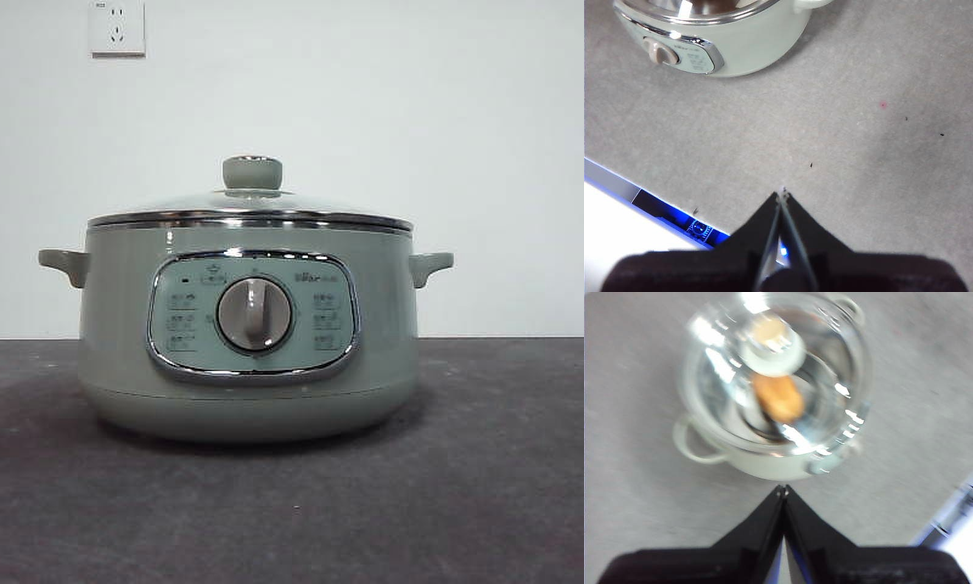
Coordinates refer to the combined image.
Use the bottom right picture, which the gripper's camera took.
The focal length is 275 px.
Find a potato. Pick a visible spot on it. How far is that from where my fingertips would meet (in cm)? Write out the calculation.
Where the fingertips would meet: at (782, 494), depth ~ 13.3 cm
Potato: at (779, 397), depth ~ 38.4 cm
Ahead = object depth - fingertip depth = 38.4 - 13.3 = 25.1 cm
Right of the fingertips ~ -0.6 cm
Down from the fingertips ~ -8.4 cm
Straight-line distance = sqrt(ahead**2 + right**2 + down**2) = sqrt(25.1**2 + (-0.6)**2 + (-8.4)**2) = 26.5 cm
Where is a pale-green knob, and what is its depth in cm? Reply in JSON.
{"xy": [771, 343], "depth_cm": 29.4}
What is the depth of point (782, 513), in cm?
11.3
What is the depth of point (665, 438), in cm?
47.5
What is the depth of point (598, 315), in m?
0.588
